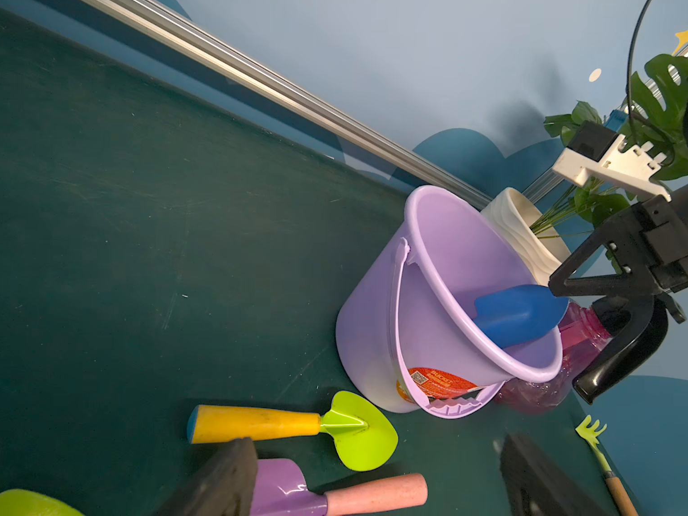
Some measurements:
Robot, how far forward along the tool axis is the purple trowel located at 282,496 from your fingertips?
0.074 metres.
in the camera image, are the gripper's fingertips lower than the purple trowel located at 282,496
No.
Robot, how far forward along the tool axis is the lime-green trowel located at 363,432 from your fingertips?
0.132 metres.
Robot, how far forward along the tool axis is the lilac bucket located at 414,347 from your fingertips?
0.134 metres.
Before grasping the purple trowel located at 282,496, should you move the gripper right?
No.
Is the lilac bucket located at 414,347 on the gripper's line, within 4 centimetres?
No.
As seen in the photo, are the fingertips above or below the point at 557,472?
Above.
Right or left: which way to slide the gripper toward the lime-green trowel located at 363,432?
Left.
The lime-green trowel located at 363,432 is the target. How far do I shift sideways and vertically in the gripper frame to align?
Left by 0.016 metres / down by 0.176 metres.
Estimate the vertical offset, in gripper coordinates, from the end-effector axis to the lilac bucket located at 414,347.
Down by 0.081 metres.
